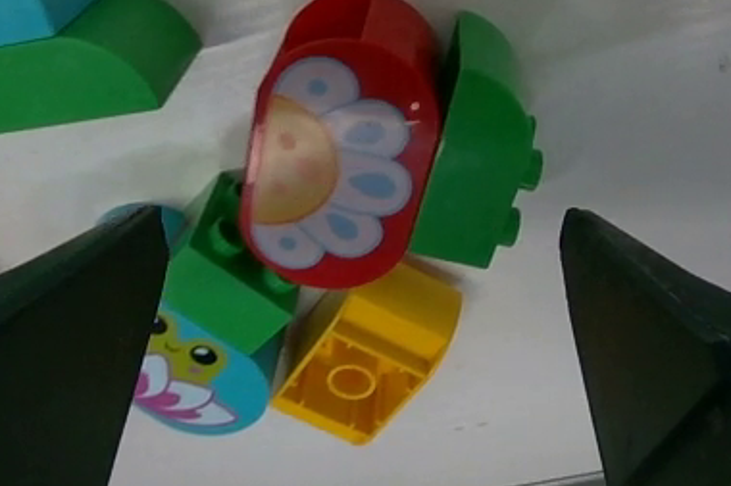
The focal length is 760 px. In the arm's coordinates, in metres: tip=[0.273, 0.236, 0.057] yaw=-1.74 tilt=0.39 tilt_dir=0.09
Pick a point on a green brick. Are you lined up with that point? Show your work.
Green brick: at (479, 150)
Where the gripper would land: (369, 191)
Gap right in the image ≈ 0.023 m
Gap up in the image ≈ 0.011 m
Image right, in the arm's axes = (cos(yaw), sin(yaw)) = (cos(-1.74), sin(-1.74)) = (-0.168, -0.986)
Image up, in the arm's axes = (-sin(yaw), cos(yaw)) = (0.986, -0.168)
Move = gap right × image right + gap up × image up = 0.023 × (-0.168, -0.986) + 0.011 × (0.986, -0.168) = (0.007, -0.025) m
New position = tip + move = (0.273, 0.236) + (0.007, -0.025) = (0.280, 0.211) m
Distance to move = √(0.007² + (-0.025)²) = 0.026 m
Lined up (within 0.02 m)? 0.026 ≥ 0.02, so no
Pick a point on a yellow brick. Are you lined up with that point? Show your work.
Yellow brick: at (370, 350)
Where the gripper would land: (369, 191)
Gap right in the image ≈ -0.002 m
Gap up in the image ≈ -0.055 m
Image right, in the arm's axes = (cos(yaw), sin(yaw)) = (cos(-1.74), sin(-1.74)) = (-0.168, -0.986)
Image up, in the arm's axes = (-sin(yaw), cos(yaw)) = (0.986, -0.168)
Move = gap right × image right + gap up × image up = -0.002 × (-0.168, -0.986) + (-0.055) × (0.986, -0.168) = (-0.054, 0.011) m
New position = tip + move = (0.273, 0.236) + (-0.054, 0.011) = (0.219, 0.247) m
Distance to move = √((-0.054)² + 0.011²) = 0.055 m
Lined up (within 0.02 m)? 0.055 ≥ 0.02, so no
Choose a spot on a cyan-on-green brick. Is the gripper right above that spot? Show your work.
Cyan-on-green brick: at (25, 31)
Where the gripper would land: (369, 191)
Gap right in the image ≈ -0.068 m
Gap up in the image ≈ 0.035 m
Image right, in the arm's axes = (cos(yaw), sin(yaw)) = (cos(-1.74), sin(-1.74)) = (-0.168, -0.986)
Image up, in the arm's axes = (-sin(yaw), cos(yaw)) = (0.986, -0.168)
Move = gap right × image right + gap up × image up = -0.068 × (-0.168, -0.986) + 0.035 × (0.986, -0.168) = (0.046, 0.061) m
New position = tip + move = (0.273, 0.236) + (0.046, 0.061) = (0.319, 0.297) m
Distance to move = √(0.046² + 0.061²) = 0.076 m
Lined up (within 0.02 m)? 0.076 ≥ 0.02, so no
